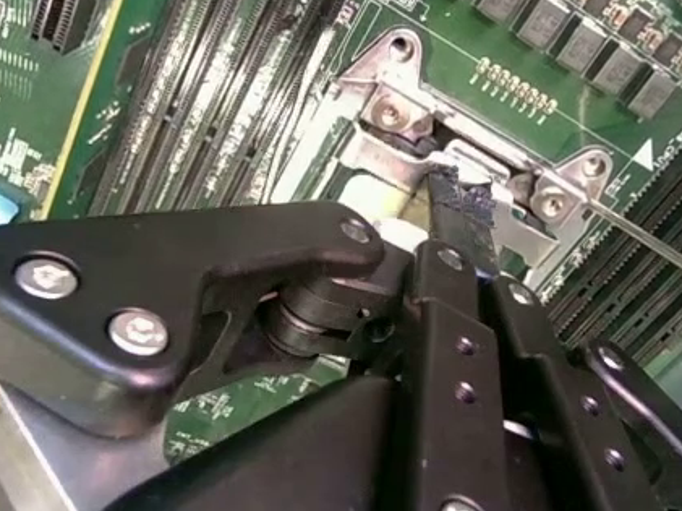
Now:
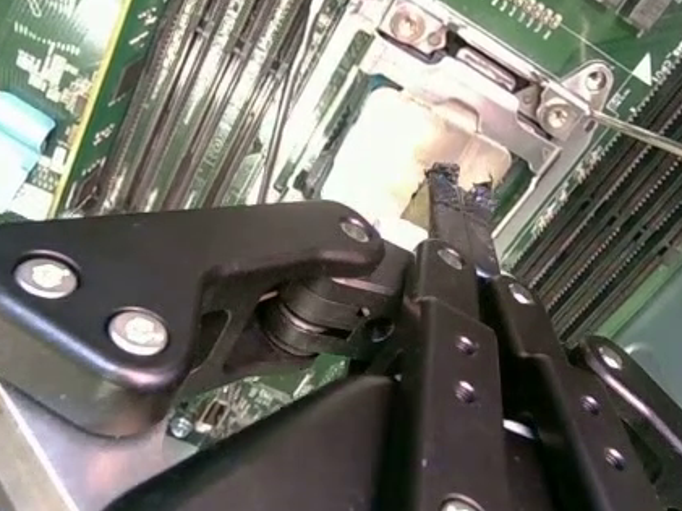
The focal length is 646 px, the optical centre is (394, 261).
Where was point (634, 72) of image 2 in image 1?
[634, 157]
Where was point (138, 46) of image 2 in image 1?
[100, 140]
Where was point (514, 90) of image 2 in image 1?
[506, 179]
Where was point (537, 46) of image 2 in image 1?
[530, 131]
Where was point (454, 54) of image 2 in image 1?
[441, 147]
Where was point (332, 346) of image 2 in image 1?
on the gripper
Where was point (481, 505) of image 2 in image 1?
on the gripper
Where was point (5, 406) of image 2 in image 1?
on the gripper
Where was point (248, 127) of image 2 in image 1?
hidden
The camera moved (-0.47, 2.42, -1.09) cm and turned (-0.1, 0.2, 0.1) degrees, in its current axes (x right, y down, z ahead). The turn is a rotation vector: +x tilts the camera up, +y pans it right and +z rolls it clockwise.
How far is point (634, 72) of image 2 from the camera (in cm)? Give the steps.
In image 1: (634, 157)
Lens distortion: small
Without the rotation = (634, 157) rotated by (0.1, -0.2, -0.1) degrees = (631, 156)
Disparity in y = 156 − 72 = 84 px
Pixels from centre = 156 − 261 = -105 px
Depth = (focal length × move down − pixels from centre × move ahead) ÷ disparity = (646 × 2.42 − (-105) × (-1.09)) ÷ 84 = (1563.32 − 114.45) ÷ 84 = 1448.87 ÷ 84 = 17.2 cm
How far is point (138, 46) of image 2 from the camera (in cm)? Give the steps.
In image 1: (100, 140)
Lens distortion: small
Without the rotation = (100, 140) rotated by (0.1, -0.2, -0.1) degrees = (97, 139)
Disparity in y = 139 − 46 = 93 px
Pixels from centre = 139 − 261 = -122 px
Depth = (focal length × move down − pixels from centre × move ahead) ÷ disparity = (646 × 2.42 − (-122) × (-1.09)) ÷ 93 = (1563.32 − 132.98) ÷ 93 = 1430.34 ÷ 93 = 15.4 cm
